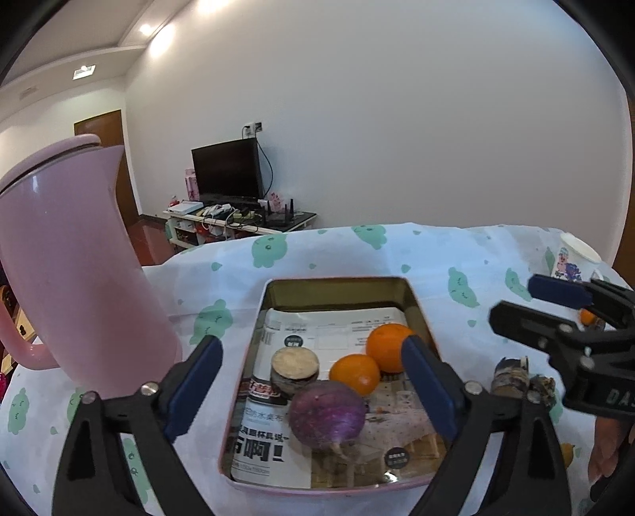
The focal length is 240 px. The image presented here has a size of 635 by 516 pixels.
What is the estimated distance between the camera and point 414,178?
1162 mm

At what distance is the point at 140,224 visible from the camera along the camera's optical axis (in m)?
3.25

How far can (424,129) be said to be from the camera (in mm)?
1004

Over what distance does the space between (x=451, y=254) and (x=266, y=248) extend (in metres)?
0.26

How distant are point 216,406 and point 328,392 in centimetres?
10.7

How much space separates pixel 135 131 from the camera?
244.7 centimetres

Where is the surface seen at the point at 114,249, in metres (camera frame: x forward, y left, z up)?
(0.142, 0.153, 0.017)

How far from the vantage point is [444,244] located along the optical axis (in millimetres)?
306

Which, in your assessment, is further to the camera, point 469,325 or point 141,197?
point 141,197

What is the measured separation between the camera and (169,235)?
87.75 inches

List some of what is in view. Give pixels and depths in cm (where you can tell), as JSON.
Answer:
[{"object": "purple bulb", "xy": [328, 415], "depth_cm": 12.5}, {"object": "pink tin tray", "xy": [415, 302], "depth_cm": 21.5}, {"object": "tall pink kettle", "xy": [72, 278]}]

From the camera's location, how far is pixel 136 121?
233.3cm

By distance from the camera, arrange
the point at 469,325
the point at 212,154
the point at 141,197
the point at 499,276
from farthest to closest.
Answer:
the point at 141,197
the point at 212,154
the point at 499,276
the point at 469,325

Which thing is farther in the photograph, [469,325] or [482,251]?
[482,251]

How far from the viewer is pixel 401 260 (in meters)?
0.30

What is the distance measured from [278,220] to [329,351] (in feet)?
4.12

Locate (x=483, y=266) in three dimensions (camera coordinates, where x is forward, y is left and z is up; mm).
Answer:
(298, -258, 8)

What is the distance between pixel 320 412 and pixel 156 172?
3425 mm
